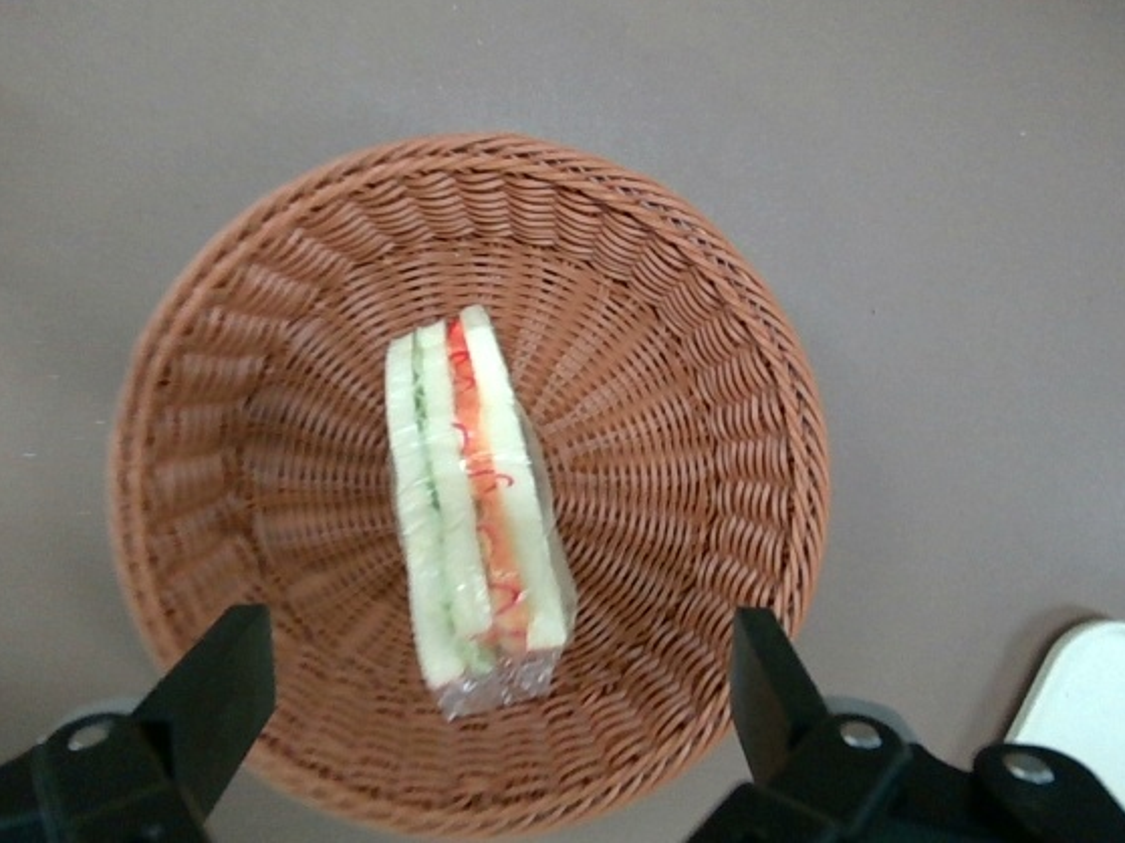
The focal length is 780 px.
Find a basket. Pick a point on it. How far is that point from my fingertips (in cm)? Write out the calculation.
Where the fingertips would meet: at (507, 620), depth: about 16.3 cm
Basket: at (662, 374), depth: about 36.0 cm
Ahead = object depth - fingertip depth = 36.0 - 16.3 = 19.7 cm
Right of the fingertips: about 5.6 cm
Down from the fingertips: about -5.0 cm
Total distance = sqrt(ahead^2 + right^2 + down^2) = sqrt(19.7^2 + 5.6^2 + (-5.0)^2) = 21.1 cm
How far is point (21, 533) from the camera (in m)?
0.36
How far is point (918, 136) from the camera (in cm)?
37.1
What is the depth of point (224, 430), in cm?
34.4
